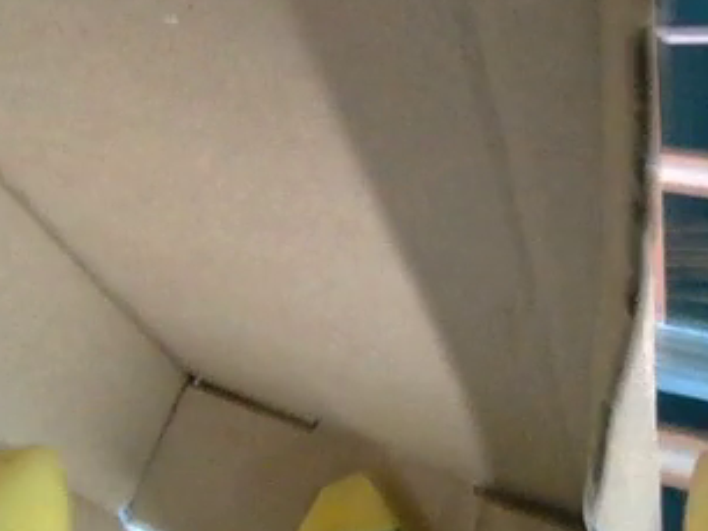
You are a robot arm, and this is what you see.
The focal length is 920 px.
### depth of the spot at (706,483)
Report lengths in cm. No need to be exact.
Roughly 9 cm from the viewpoint.

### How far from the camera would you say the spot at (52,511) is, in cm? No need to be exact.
10 cm.

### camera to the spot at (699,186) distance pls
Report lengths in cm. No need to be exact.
Roughly 58 cm.

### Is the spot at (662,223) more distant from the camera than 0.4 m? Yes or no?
yes

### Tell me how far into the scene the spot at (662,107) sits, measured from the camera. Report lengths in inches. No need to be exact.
21 in, roughly.

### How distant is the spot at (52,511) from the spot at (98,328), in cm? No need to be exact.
~19 cm

